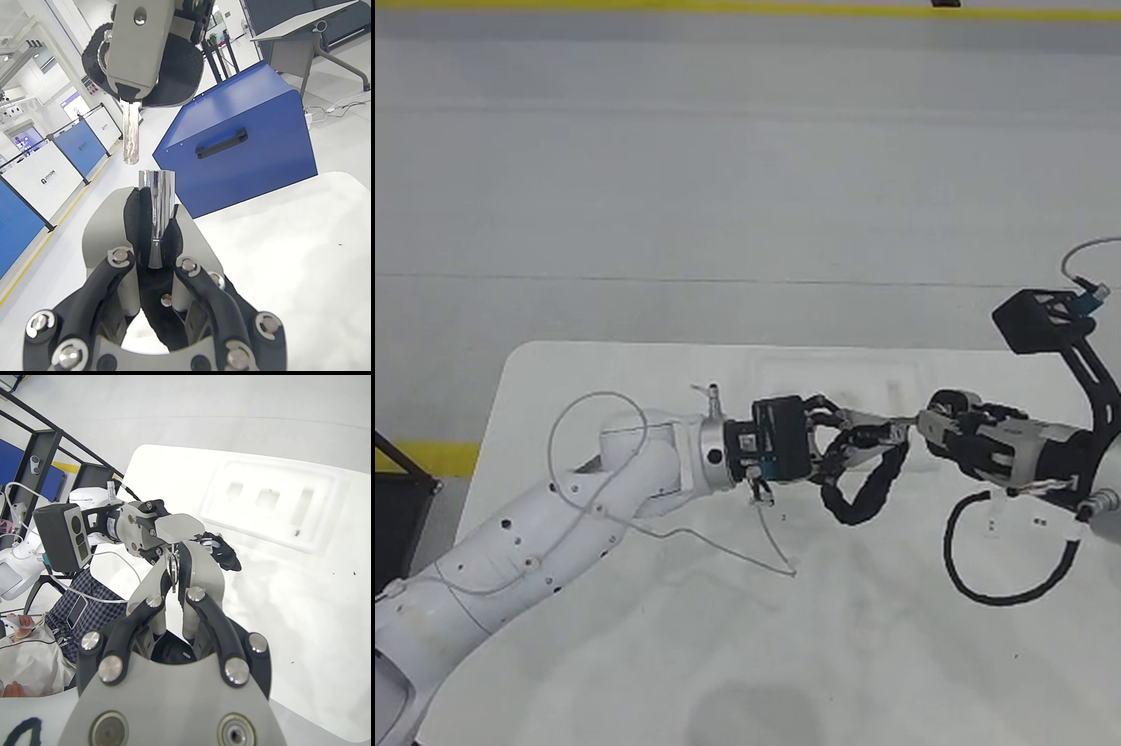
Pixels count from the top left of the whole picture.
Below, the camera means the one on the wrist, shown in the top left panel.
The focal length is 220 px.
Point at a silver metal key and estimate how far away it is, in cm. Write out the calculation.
Location: (131, 134)
Opposite edges: (128, 164), (130, 103)
Size in the image = sqrt((130 - 128)^2 + (164 - 103)^2) = 61 px
True size ≈ 2.9 cm
Distance = focal length * true size / size in the image = 220 * 2.9 / 61 = 10.5 cm
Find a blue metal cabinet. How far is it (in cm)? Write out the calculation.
Location: (238, 144)
Opposite edges: (159, 165), (303, 112)
Size in the image = sqrt((303 - 159)^2 + (165 - 112)^2) = 153 px
True size ≈ 40.4 cm
Distance = focal length * true size / size in the image = 220 * 40.4 / 153 = 58.1 cm
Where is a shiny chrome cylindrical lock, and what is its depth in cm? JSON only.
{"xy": [156, 213], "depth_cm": 11.0}
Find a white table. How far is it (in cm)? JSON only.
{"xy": [335, 263], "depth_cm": 36.6}
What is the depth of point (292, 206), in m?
0.520
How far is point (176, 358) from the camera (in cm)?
6.0
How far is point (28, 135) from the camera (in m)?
5.416
